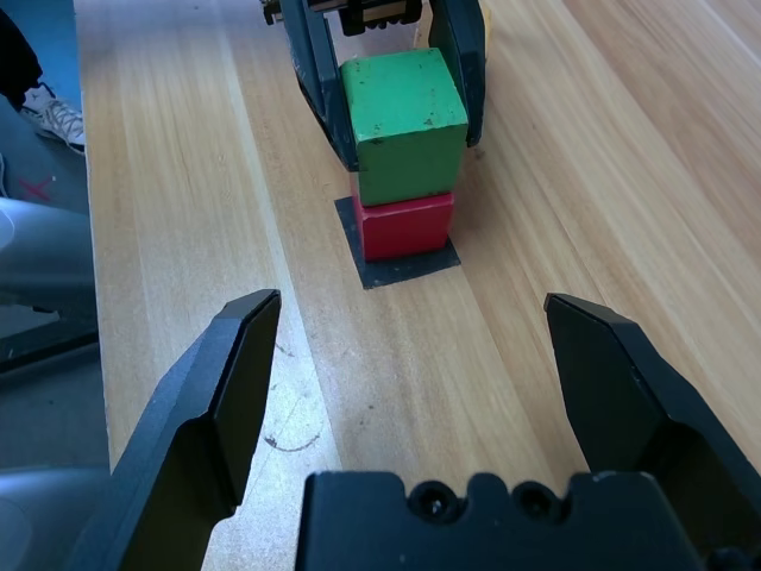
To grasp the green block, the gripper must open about 4.1 centimetres.
